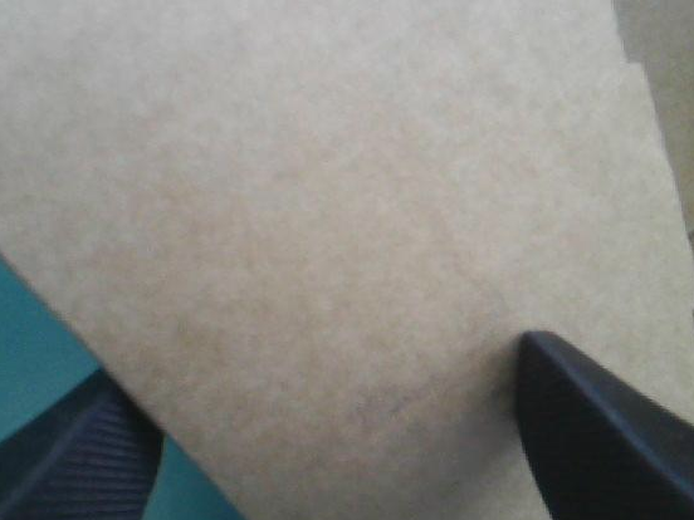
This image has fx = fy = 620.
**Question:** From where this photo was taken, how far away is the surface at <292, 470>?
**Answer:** 0.109 m

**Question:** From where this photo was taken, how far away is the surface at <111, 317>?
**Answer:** 0.090 m

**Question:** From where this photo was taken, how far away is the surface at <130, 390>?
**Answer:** 0.094 m

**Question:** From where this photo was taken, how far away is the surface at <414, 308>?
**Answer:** 0.110 m

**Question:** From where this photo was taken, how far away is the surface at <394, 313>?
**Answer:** 0.108 m

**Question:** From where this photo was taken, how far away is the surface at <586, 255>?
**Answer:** 0.124 m

